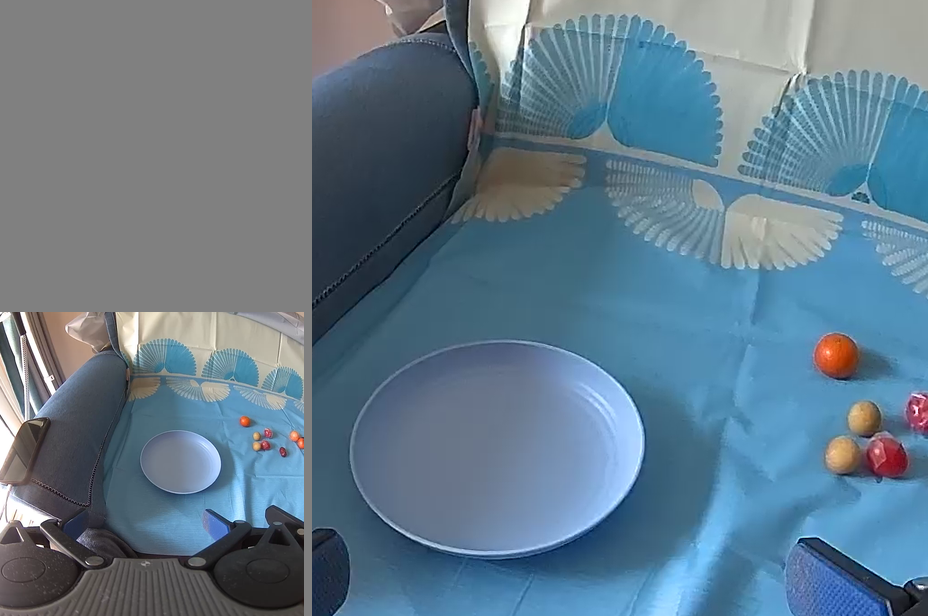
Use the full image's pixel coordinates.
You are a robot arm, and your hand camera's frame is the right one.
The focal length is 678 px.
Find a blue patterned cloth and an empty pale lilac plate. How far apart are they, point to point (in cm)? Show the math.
Blue patterned cloth: at (737, 319), depth ≈ 58.9 cm
Empty pale lilac plate: at (498, 447), depth ≈ 46.9 cm
Difference across the image ≈ 22.3 cm
Depth difference = 58.9 - 46.9 = 12.0 cm
Total distance = √(difference across the image² + depth difference²) = √(22.3² + 12.0²) = 25.3 cm
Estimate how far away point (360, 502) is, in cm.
42.8
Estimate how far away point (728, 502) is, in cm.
43.7
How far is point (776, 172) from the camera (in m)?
0.713
